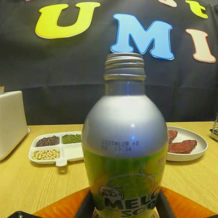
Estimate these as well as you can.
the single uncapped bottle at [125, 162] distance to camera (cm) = 7.6
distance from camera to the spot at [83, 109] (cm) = 59.9
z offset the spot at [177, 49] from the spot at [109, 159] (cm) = 57.9
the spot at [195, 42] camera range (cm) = 67.1
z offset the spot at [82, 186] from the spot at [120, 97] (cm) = 10.5
